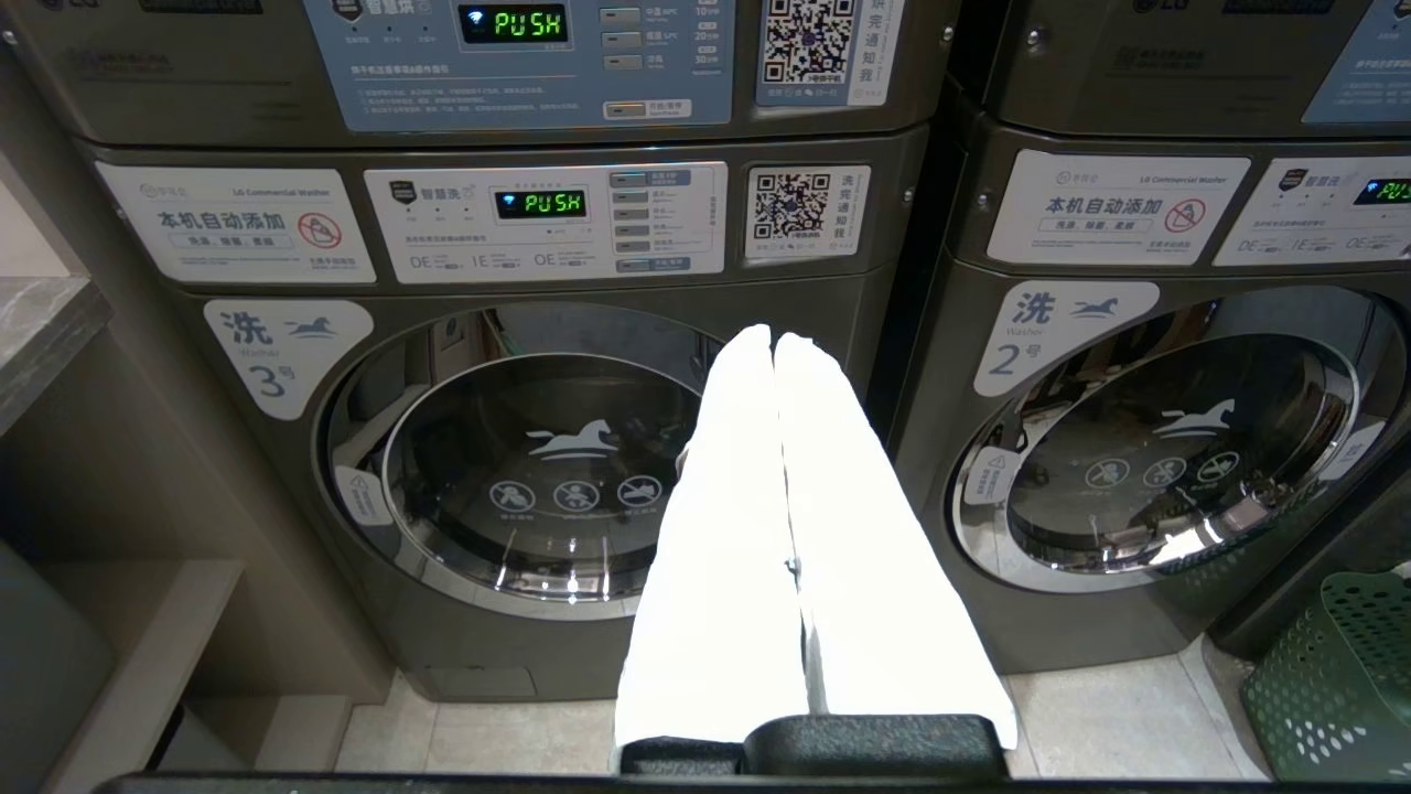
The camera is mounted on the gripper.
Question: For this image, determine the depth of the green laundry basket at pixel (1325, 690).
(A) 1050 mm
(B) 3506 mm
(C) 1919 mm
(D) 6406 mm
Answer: A

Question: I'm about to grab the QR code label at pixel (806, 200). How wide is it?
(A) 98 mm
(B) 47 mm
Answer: A

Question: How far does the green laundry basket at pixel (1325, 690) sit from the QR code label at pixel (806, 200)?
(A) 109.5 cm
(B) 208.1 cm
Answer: A

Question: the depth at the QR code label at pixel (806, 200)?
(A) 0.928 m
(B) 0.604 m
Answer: B

